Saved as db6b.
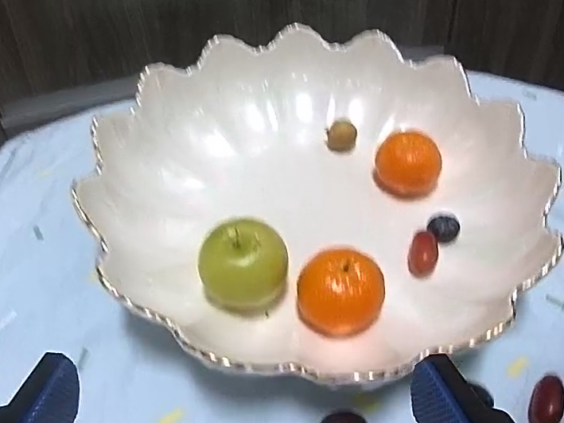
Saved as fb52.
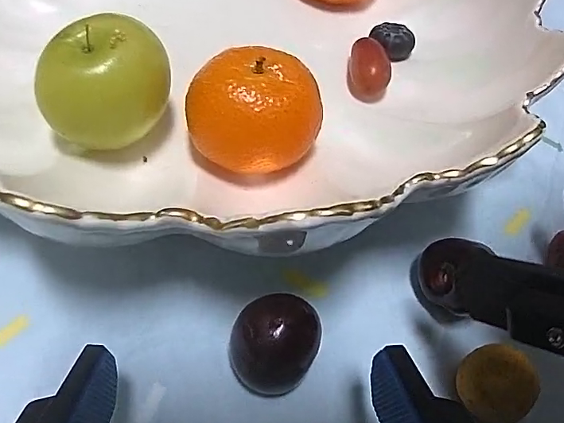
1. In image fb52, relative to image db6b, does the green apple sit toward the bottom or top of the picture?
top
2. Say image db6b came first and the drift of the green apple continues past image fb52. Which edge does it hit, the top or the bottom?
the top
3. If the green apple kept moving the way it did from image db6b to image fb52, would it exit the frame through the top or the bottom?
the top
